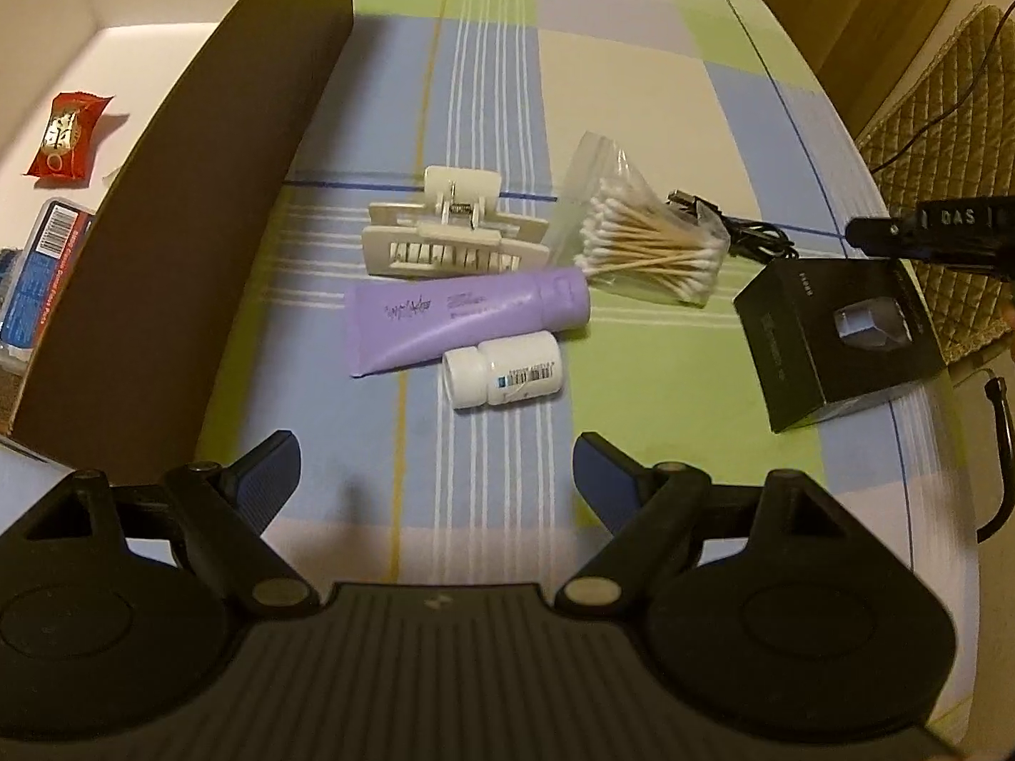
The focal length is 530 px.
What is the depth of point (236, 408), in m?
0.22
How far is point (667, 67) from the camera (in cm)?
35.8
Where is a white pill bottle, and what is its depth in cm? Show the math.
Location: (520, 368)
Opposite edges: (445, 382), (561, 359)
Span in pixels = sqrt((561 - 445)^2 + (382 - 359)^2) = 118 px
Actual span: about 4.9 cm
Distance from the camera = focal length * actual span / span in pixels = 530 * 4.9 / 118 = 22.0 cm
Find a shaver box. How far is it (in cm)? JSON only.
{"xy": [837, 335], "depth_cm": 20.7}
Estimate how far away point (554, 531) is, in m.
0.20
